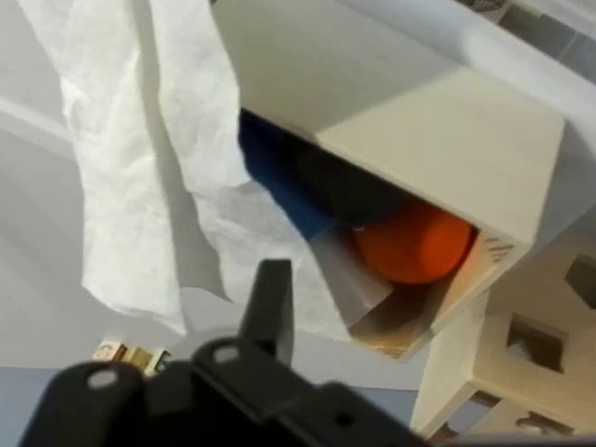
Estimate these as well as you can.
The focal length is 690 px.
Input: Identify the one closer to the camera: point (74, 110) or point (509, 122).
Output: point (509, 122)
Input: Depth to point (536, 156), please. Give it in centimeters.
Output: 23.0
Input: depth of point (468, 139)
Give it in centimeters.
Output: 23.1
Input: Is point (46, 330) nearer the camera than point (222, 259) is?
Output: no
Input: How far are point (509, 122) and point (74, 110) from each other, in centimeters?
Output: 16.8
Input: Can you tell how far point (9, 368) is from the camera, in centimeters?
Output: 116.0
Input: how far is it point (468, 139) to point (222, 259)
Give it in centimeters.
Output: 11.2
